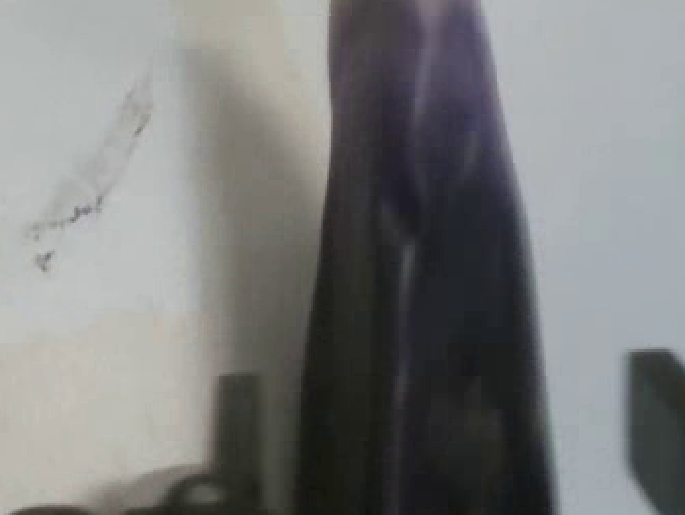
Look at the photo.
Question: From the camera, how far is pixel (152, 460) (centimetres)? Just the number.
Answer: 22.0

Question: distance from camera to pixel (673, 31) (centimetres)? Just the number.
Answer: 33.4

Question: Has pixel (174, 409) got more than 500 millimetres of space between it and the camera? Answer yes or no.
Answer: No.

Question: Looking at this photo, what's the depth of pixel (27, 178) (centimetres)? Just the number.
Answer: 22.7

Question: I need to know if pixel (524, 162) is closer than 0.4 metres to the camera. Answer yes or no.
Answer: Yes.

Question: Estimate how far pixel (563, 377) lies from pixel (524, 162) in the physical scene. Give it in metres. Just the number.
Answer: 0.051

